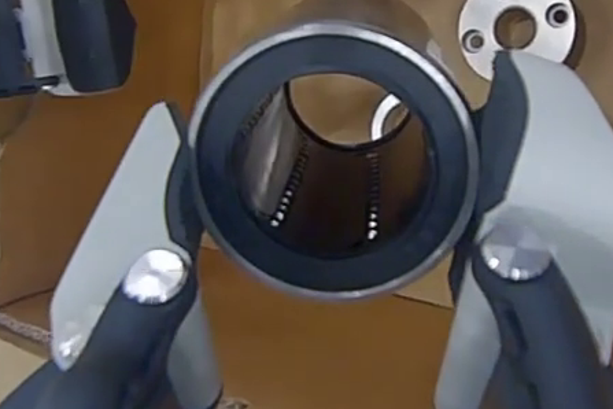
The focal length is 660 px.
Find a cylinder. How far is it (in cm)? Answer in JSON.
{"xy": [325, 187], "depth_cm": 13.9}
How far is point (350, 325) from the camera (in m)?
0.322
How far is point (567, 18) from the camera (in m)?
0.309
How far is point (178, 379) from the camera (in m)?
0.084
